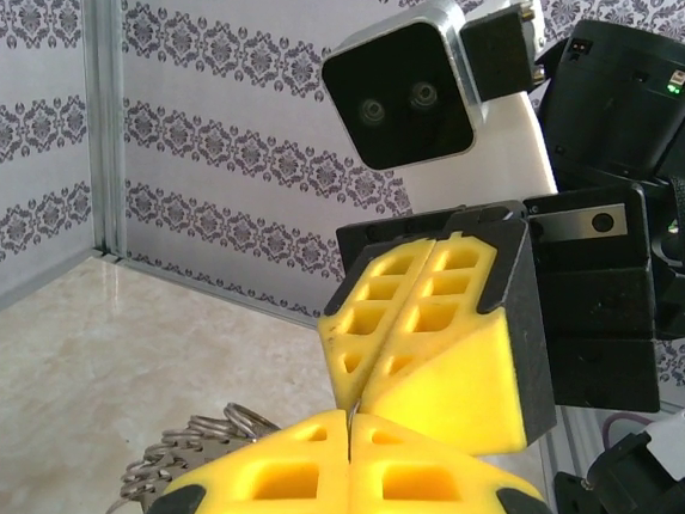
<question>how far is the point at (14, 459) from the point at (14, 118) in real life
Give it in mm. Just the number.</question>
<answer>414</answer>
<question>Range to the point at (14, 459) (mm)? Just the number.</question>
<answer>434</answer>
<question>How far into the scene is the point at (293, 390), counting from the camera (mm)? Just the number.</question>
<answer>582</answer>
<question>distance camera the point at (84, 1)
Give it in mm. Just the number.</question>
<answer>643</answer>
